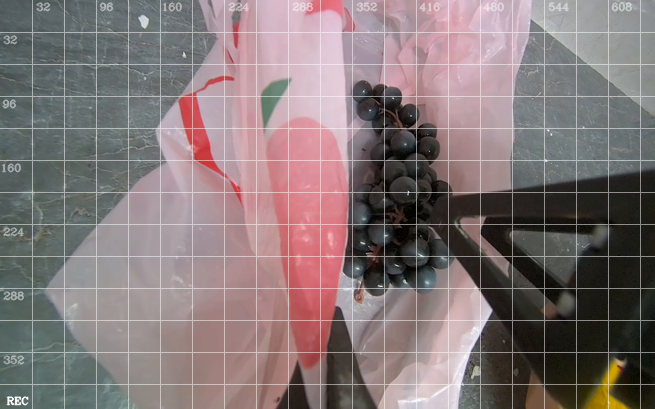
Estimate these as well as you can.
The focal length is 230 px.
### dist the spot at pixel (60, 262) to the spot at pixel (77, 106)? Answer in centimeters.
8.9 centimetres

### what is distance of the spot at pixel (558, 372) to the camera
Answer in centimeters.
6.5 centimetres

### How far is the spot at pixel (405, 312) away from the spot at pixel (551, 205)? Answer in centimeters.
14.2 centimetres

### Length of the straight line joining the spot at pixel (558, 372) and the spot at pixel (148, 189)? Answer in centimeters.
20.2 centimetres

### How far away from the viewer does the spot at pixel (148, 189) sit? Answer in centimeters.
14.3 centimetres

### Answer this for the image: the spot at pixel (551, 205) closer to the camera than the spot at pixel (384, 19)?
yes

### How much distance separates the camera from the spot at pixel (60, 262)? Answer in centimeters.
12.4 centimetres

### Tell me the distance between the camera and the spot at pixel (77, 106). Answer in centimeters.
14.2 centimetres

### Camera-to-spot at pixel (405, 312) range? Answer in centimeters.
18.7 centimetres

